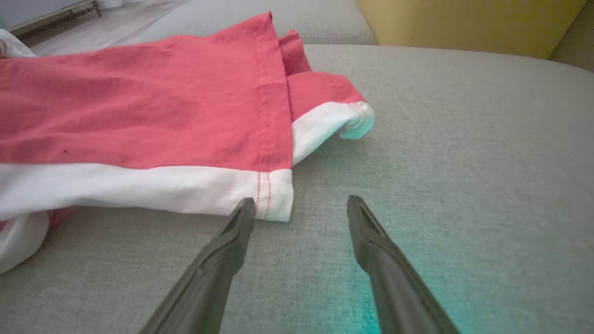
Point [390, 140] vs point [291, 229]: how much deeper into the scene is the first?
0.040 m

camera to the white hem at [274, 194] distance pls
0.112 m

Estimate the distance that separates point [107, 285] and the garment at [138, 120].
0.088 m

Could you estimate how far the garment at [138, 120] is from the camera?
0.129 m

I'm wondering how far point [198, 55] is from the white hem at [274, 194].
0.130 m

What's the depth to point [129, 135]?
0.121 m

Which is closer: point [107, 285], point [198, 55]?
point [107, 285]

